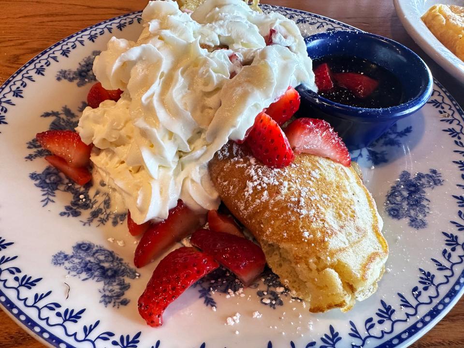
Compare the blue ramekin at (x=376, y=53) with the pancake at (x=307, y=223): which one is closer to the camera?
pancake
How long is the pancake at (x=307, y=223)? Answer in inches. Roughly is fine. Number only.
4
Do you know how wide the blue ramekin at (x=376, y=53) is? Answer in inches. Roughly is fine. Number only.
3
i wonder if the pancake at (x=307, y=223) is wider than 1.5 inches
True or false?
true
